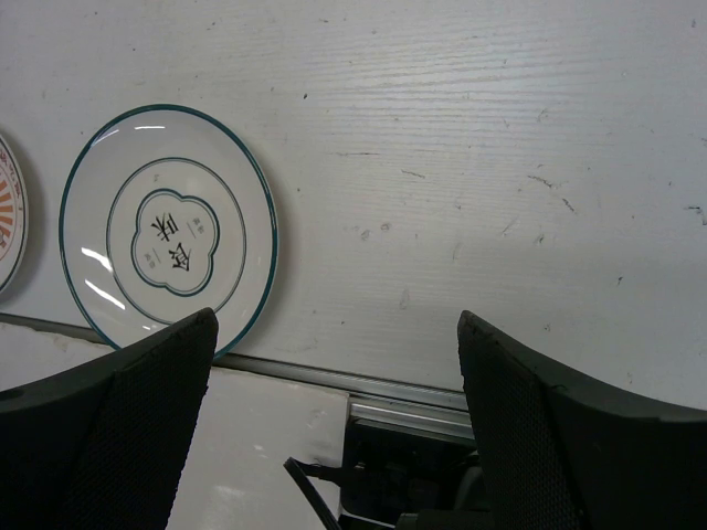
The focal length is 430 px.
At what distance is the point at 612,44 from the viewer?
24.7 cm

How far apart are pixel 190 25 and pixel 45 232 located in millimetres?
224

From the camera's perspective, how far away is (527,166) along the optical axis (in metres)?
0.27

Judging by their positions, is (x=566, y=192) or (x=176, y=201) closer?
(x=566, y=192)

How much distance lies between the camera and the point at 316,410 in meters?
0.31

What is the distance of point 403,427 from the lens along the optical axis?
30.3 centimetres

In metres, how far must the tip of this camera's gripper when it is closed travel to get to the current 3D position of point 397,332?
0.16

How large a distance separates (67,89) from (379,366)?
350 millimetres

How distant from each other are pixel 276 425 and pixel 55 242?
260 mm

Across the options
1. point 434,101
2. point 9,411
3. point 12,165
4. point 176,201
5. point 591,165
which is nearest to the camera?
point 9,411

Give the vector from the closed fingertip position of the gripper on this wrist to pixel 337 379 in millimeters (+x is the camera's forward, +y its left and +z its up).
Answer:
(165, 6, -62)

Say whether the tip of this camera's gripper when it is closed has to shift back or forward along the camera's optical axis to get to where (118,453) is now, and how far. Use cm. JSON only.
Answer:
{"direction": "back", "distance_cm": 5.8}

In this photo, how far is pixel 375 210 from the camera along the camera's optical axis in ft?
0.97

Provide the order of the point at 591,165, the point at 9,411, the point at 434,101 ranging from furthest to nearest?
1. the point at 434,101
2. the point at 591,165
3. the point at 9,411

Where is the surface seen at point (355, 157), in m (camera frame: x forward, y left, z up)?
(0.297, -0.001, 0.078)

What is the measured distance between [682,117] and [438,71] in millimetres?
142

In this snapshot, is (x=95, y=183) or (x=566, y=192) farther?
(x=95, y=183)

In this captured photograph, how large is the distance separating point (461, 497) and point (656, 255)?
0.18 meters

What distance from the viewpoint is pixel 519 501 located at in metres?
0.09

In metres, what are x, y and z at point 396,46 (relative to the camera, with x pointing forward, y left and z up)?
(0.283, -0.028, 0.148)

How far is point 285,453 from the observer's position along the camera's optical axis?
1.059ft

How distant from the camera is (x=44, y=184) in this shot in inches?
15.05

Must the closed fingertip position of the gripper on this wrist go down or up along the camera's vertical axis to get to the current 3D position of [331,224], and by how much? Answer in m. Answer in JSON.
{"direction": "up", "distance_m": 0.050}

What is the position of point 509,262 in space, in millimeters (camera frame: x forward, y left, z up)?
(273, -99, 6)

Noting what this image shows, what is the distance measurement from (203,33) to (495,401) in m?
0.34

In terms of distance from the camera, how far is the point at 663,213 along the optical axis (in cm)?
24.6

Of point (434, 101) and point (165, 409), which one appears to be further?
point (434, 101)
